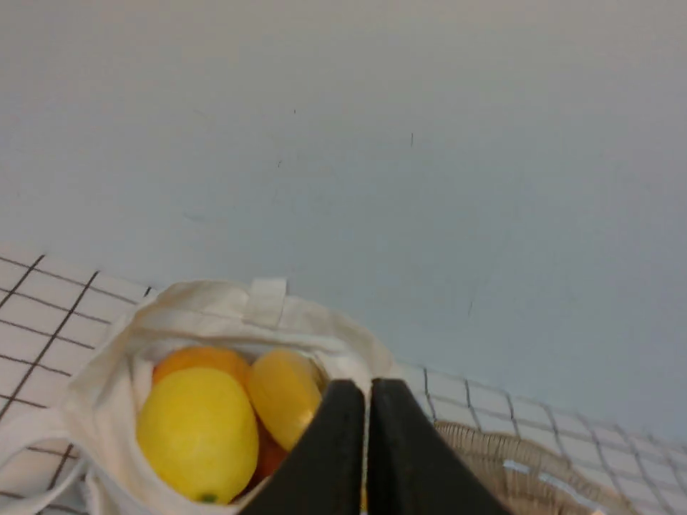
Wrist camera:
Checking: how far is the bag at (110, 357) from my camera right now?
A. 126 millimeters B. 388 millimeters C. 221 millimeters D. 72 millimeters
B. 388 millimeters
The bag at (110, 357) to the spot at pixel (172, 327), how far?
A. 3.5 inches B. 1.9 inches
B. 1.9 inches
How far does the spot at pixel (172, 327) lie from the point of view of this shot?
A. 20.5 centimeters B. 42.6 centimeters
B. 42.6 centimeters
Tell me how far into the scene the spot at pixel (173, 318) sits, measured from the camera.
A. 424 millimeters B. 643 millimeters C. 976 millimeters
A. 424 millimeters
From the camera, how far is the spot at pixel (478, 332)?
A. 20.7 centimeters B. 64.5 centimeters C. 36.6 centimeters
B. 64.5 centimeters
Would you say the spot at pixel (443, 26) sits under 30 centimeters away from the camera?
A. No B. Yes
A. No
